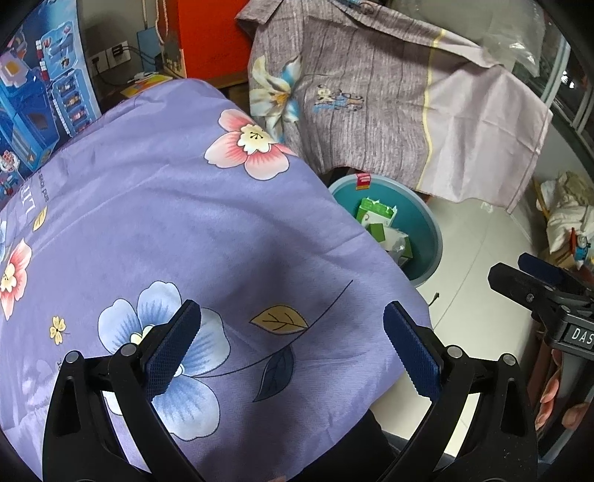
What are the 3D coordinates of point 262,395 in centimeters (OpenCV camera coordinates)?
(-2.4, 13.5, 16.5)

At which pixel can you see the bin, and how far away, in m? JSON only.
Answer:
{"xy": [426, 222], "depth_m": 0.384}

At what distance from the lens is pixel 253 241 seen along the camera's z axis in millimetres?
243

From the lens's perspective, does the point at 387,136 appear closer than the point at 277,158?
No

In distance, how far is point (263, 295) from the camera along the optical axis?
21.6cm

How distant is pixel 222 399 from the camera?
0.16 meters

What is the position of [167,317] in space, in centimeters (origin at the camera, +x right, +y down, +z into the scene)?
(-12.1, 7.6, 19.5)

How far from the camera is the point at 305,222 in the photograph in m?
0.26

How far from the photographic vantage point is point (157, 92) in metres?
0.35

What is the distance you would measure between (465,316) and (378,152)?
0.80 metres

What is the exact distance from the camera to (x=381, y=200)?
1.451 ft

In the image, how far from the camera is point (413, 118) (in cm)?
45.0

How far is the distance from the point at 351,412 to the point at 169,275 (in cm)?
23.2

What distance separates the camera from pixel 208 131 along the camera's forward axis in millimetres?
314

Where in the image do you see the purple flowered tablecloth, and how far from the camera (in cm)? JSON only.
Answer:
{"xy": [167, 207], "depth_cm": 26.0}

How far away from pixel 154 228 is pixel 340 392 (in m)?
0.27

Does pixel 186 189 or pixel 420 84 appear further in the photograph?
pixel 420 84

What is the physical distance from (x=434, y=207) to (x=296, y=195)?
1.03 meters

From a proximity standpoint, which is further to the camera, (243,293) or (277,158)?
(277,158)
